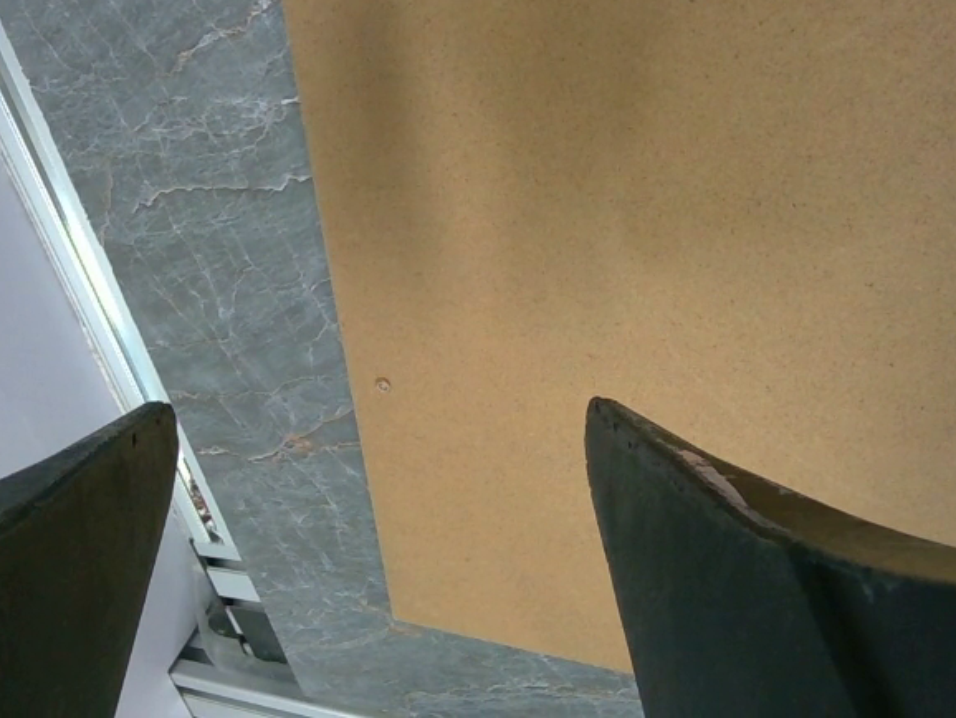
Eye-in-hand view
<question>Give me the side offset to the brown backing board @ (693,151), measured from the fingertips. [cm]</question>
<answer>7.2 cm to the right.</answer>
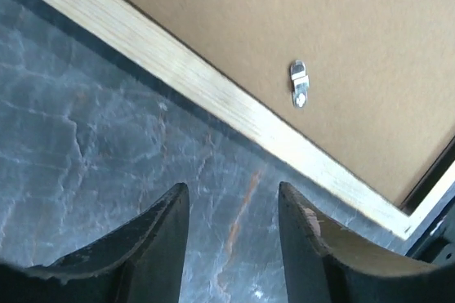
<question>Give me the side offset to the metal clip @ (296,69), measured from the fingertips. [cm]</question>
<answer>3.0 cm to the right.</answer>
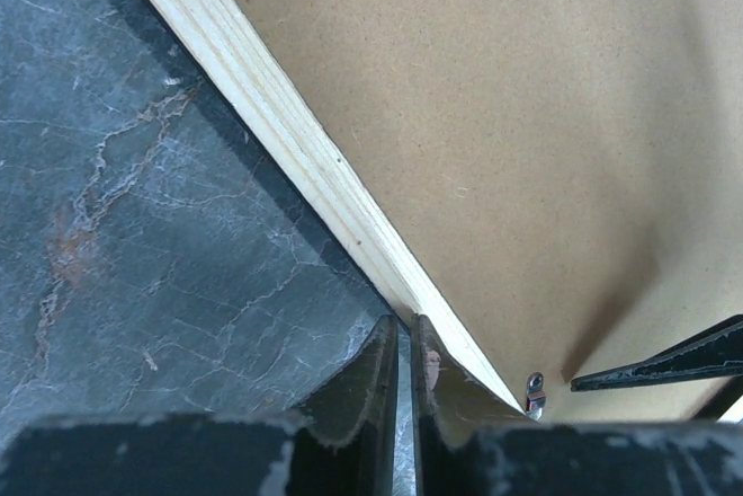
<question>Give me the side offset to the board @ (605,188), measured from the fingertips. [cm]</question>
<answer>7.5 cm to the right.</answer>
